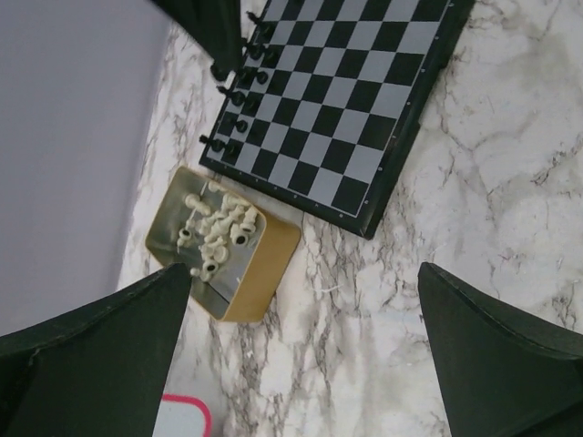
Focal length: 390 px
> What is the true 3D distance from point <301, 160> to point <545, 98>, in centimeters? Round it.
22
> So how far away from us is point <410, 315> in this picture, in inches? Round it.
12
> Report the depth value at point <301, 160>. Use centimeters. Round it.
41
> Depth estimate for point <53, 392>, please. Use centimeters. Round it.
8
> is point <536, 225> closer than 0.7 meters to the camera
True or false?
true
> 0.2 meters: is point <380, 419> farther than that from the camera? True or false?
true
